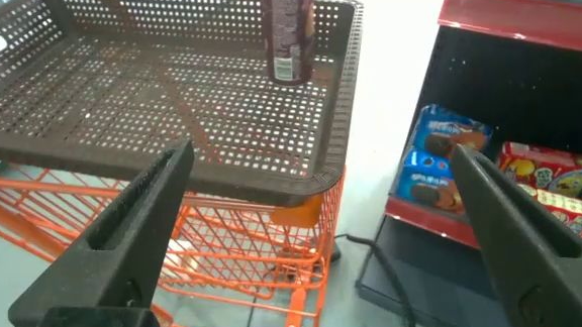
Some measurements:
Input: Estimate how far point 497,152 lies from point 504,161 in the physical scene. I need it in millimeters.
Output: About 47 mm
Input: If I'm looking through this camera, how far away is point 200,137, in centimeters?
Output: About 42.8 cm
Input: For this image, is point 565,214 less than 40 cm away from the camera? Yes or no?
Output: No
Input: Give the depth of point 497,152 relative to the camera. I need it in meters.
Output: About 0.687 m
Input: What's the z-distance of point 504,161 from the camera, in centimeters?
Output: About 64.5 cm
